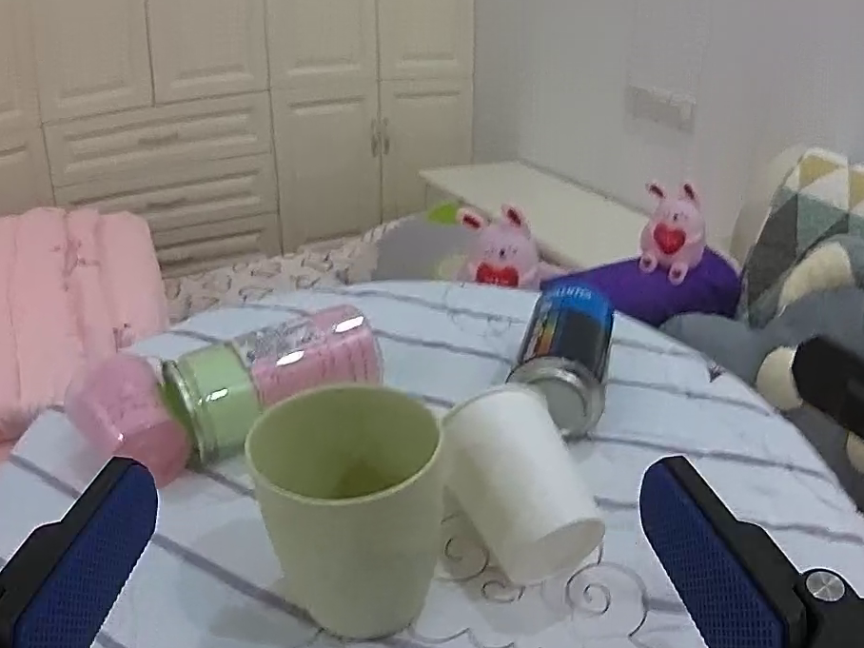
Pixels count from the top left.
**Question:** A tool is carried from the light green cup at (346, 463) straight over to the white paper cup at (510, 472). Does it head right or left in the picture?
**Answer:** Right.

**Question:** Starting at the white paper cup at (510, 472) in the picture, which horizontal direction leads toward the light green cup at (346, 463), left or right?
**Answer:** Left.

